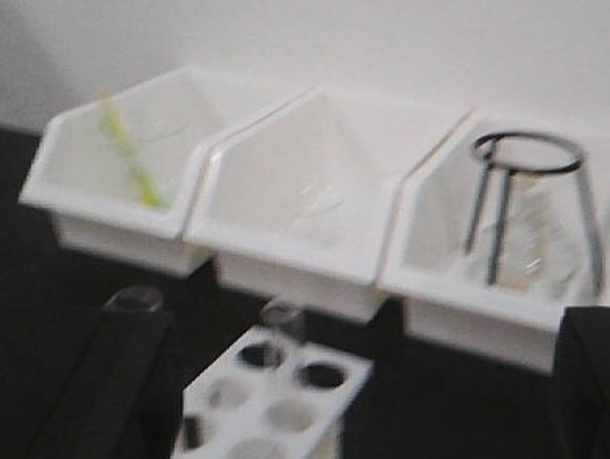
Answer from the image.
<question>Estimate the camera's range to the point at <501, 347>. Measure in mm.</question>
<answer>~536 mm</answer>
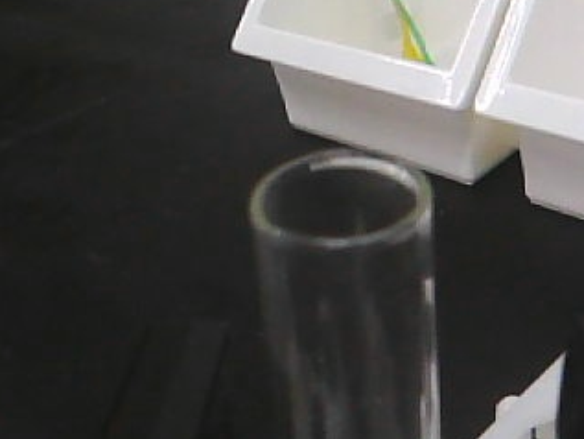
<question>Estimate the camera's range to the point at <45, 41>. Measure in mm.</question>
<answer>~717 mm</answer>
